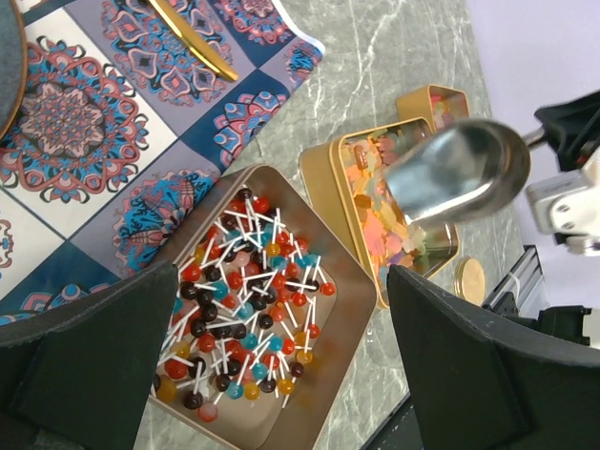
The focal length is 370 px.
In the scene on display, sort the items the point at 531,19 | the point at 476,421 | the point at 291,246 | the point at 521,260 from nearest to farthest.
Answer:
1. the point at 476,421
2. the point at 291,246
3. the point at 531,19
4. the point at 521,260

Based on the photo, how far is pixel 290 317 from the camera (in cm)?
35.8

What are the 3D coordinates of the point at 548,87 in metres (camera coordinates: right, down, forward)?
(0.474, -0.264, 0.713)

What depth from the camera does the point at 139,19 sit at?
11.55 inches

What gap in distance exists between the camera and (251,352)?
0.322 m

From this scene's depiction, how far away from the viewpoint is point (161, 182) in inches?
11.38

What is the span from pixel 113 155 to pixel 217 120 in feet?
0.310

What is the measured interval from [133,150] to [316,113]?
0.689 ft

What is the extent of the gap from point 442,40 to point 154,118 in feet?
1.805

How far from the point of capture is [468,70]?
2.292 feet

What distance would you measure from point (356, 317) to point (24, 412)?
323mm

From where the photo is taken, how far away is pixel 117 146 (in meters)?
0.273

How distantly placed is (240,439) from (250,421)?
15 mm

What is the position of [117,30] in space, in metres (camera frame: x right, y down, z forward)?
(-0.139, -0.148, 0.281)

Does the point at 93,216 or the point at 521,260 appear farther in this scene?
the point at 521,260

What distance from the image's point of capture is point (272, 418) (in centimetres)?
33.3

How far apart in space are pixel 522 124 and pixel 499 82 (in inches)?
3.86

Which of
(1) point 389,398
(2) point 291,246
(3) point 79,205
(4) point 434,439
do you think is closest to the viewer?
(4) point 434,439

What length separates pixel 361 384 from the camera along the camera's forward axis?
42.2 cm

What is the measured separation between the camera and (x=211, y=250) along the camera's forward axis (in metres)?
0.303

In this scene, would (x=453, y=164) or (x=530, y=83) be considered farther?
(x=530, y=83)

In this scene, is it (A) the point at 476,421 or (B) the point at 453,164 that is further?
(B) the point at 453,164

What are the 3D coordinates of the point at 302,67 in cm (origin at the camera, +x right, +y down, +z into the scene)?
(0.3, -16.2, 38.3)
